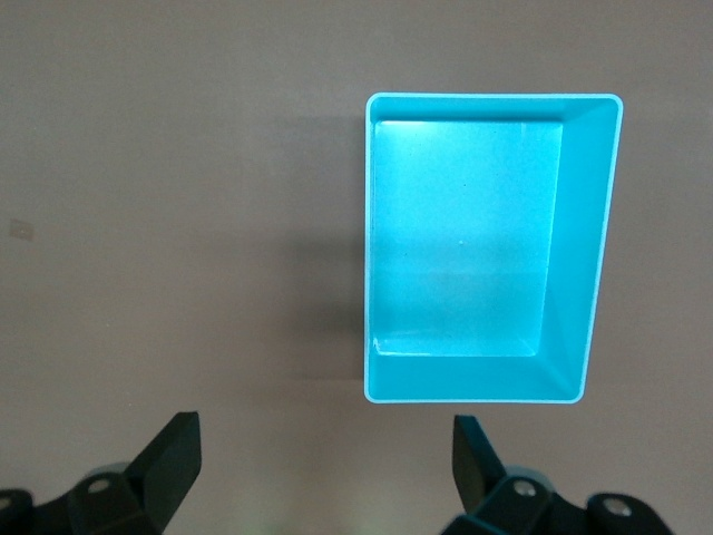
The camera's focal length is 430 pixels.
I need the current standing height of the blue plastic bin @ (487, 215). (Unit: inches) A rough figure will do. 4
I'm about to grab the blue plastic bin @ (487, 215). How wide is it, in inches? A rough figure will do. 10
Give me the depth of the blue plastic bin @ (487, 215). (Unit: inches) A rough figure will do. 21
